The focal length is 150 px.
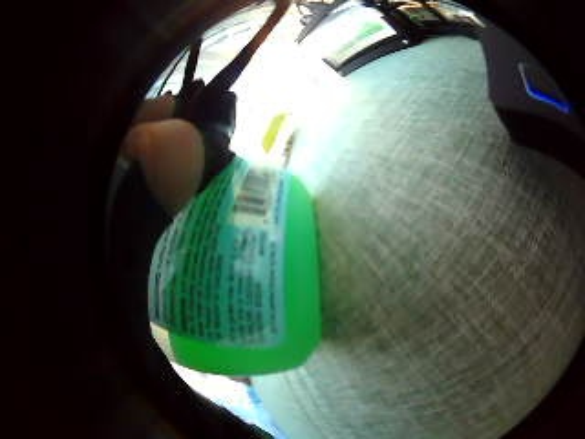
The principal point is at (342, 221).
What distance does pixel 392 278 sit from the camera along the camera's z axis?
0.049m

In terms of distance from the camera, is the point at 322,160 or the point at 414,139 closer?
the point at 414,139

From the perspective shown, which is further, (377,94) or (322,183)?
(322,183)

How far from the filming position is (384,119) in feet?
0.182

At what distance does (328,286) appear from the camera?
0.070 m

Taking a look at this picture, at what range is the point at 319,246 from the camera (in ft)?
0.273

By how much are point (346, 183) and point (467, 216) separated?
0.185 ft

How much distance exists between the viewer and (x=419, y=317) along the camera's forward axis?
0.120ft

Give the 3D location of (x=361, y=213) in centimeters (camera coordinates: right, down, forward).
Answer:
(0.8, -0.4, 6.5)

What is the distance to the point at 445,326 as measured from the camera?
0.097 ft

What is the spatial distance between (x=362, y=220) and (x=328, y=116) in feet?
0.300

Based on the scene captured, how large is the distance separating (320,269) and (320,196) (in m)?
0.045

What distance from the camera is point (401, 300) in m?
0.043

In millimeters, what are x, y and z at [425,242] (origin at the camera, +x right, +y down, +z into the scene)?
(26, 7, 42)

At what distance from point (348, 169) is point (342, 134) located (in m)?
0.027

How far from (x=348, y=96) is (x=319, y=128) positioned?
0.038 meters

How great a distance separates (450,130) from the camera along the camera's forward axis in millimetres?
34

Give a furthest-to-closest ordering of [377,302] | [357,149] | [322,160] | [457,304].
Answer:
[322,160], [357,149], [377,302], [457,304]

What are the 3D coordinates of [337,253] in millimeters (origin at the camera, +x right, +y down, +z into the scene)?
(-3, 16, 72)

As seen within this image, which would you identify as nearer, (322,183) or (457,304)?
(457,304)

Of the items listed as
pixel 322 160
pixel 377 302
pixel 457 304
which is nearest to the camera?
pixel 457 304

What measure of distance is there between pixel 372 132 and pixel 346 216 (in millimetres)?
43

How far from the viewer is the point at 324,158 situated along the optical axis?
9.6 centimetres
